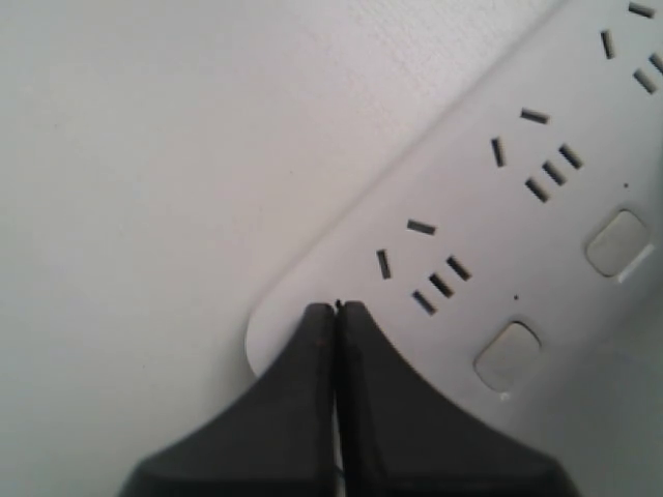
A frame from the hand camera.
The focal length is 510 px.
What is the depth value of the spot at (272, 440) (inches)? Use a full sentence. Relative to the camera, the spot at (272, 440) sits at a depth of 2.5 inches.
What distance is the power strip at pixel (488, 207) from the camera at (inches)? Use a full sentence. The distance from the camera to the power strip at pixel (488, 207) comes out to 5.2 inches.
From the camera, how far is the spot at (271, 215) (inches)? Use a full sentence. Relative to the camera, the spot at (271, 215) sits at a depth of 5.8 inches.
